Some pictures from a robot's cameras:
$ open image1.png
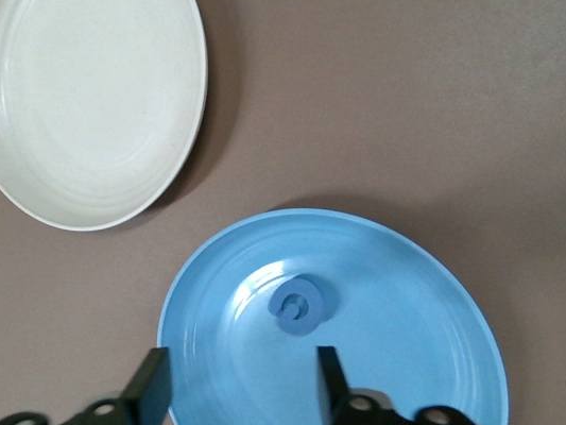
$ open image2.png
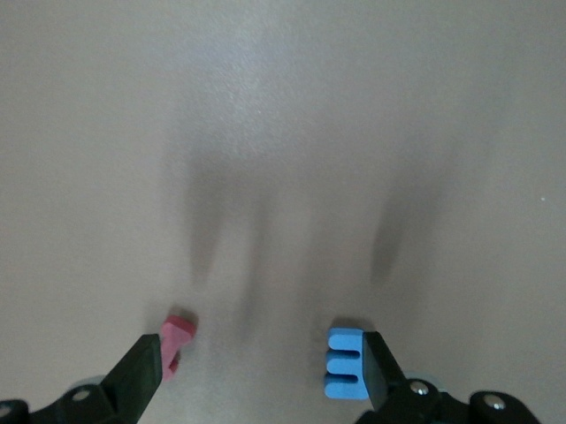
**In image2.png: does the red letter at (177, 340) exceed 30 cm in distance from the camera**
No.

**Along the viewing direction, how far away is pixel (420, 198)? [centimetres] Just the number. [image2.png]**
17.3

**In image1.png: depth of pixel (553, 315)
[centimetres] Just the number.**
21.2

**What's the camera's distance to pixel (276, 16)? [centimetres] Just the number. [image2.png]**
15.9

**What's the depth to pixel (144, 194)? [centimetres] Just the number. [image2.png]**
17.1

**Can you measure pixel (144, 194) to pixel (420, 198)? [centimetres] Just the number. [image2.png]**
13.9

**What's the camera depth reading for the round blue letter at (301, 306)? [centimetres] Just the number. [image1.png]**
24.7

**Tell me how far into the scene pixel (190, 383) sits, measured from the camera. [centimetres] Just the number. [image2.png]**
18.8

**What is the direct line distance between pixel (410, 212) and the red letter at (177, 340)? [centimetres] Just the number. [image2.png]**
13.7

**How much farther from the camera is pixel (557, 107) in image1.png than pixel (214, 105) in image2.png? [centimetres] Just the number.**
3.6

